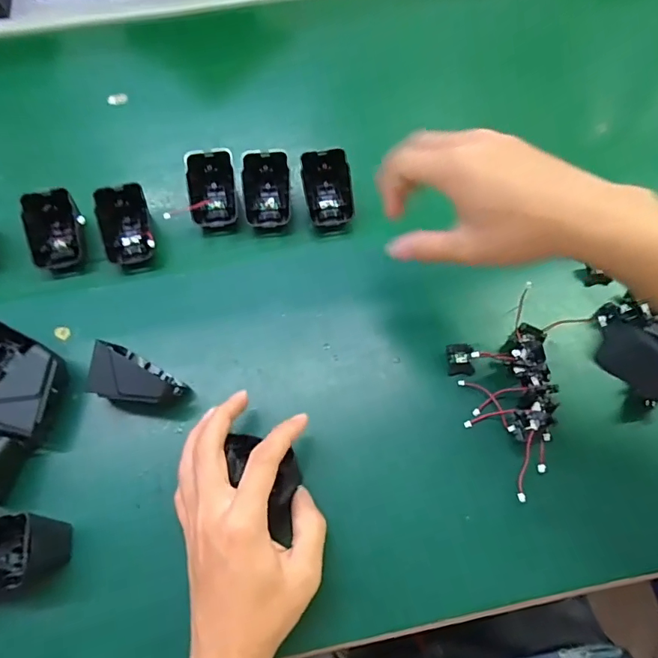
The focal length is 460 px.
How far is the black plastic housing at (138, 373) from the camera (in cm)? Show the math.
Opposite edges: (93, 350), (190, 392)
Physical span ~ 8.0 cm
Span in the image = sqrt((190 - 93)**2 + (392 - 350)**2) = 106 px
Distance from the camera = focal length * physical span / span in the image = 460 * 8.0 / 106 = 34.7 cm
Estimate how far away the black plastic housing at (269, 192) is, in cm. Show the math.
Opposite edges: (264, 151), (268, 232)
Physical span ~ 7.5 cm
Span in the image = sqrt((268 - 264)**2 + (232 - 151)**2) = 81 px
Distance from the camera = focal length * physical span / span in the image = 460 * 7.5 / 81 = 42.6 cm
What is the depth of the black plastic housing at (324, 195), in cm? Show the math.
Opposite edges: (323, 150), (333, 232)
Physical span ~ 7.7 cm
Span in the image = sqrt((333 - 323)**2 + (232 - 150)**2) = 83 px
Distance from the camera = focal length * physical span / span in the image = 460 * 7.7 / 83 = 42.7 cm
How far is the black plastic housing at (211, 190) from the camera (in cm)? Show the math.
Opposite edges: (206, 151), (216, 231)
Physical span ~ 7.5 cm
Span in the image = sqrt((216 - 206)**2 + (231 - 151)**2) = 81 px
Distance from the camera = focal length * physical span / span in the image = 460 * 7.5 / 81 = 42.6 cm
